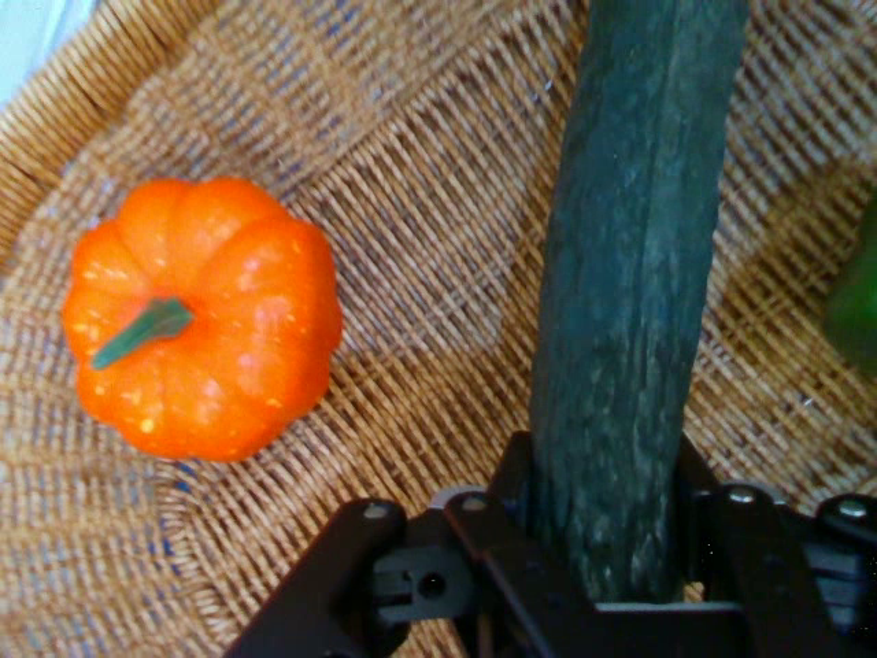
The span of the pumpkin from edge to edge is 0.07 m.
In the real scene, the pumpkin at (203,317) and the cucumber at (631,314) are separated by 0.12 m, point to point.
